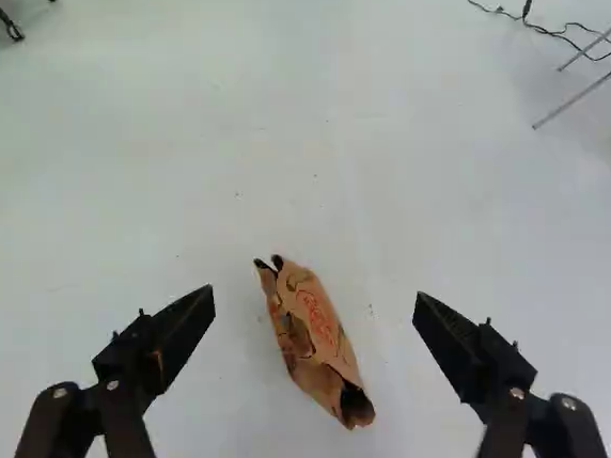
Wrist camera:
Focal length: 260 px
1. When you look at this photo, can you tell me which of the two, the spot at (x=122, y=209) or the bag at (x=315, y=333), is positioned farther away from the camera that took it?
The spot at (x=122, y=209), it's more distant.
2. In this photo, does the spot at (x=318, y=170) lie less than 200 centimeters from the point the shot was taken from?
Yes
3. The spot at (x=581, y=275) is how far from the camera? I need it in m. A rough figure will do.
Looks like 0.85 meters.
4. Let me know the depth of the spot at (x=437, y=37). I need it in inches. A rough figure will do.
54 inches, roughly.
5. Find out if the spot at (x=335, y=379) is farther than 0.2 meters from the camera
Yes
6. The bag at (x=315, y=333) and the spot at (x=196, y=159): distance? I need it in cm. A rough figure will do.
I get 88 centimeters.
